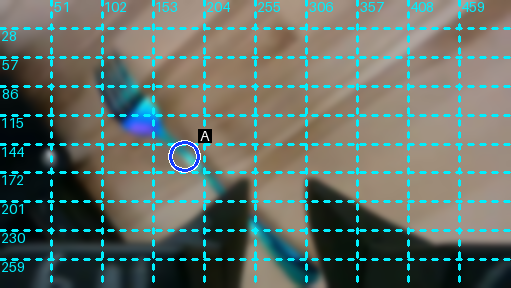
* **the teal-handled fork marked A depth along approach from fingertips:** 7 centimeters
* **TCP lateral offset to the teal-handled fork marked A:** left: 6 centimeters
